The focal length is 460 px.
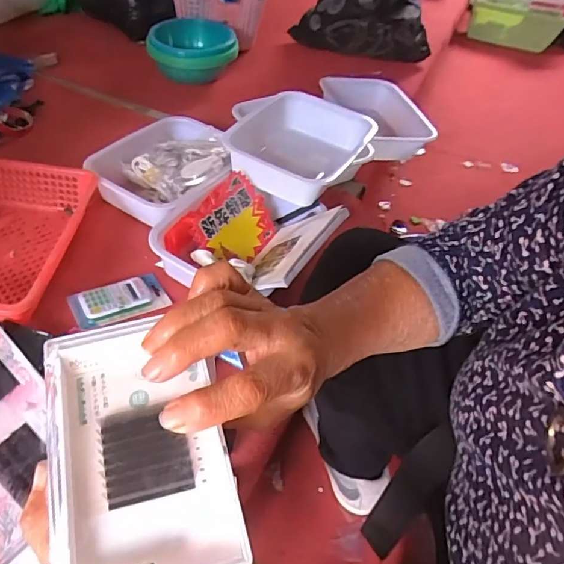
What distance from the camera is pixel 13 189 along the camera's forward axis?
2.527 ft

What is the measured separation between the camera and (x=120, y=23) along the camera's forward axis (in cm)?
129.8

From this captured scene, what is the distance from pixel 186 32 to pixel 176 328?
1.221 metres

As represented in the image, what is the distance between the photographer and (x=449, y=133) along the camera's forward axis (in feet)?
5.773

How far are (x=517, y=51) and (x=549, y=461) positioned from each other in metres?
2.655

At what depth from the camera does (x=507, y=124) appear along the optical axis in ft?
6.183

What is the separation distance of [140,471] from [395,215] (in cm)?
119.0

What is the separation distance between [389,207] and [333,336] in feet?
3.467

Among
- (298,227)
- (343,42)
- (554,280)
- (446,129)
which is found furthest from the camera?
(446,129)

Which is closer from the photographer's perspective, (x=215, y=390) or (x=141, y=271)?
(x=215, y=390)

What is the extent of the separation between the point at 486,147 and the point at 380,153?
3.018 ft

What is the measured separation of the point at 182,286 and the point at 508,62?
2210 millimetres

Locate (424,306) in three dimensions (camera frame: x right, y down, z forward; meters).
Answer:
(0.102, 0.018, 0.363)

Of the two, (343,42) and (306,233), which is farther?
(343,42)

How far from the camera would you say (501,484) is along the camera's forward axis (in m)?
0.268

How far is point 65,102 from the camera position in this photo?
40.50 inches

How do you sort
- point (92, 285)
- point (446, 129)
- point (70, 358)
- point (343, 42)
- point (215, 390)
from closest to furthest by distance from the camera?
point (215, 390)
point (70, 358)
point (92, 285)
point (343, 42)
point (446, 129)

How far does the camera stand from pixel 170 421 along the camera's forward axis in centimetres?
20.9

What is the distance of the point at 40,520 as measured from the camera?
20.6cm

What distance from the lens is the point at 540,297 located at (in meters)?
0.295

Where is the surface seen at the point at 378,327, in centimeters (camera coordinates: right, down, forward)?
(6.7, 3.2, 34.8)

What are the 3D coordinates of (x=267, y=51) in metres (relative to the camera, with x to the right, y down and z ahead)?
(-0.056, -0.741, 1.488)

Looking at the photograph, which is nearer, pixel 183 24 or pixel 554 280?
pixel 554 280
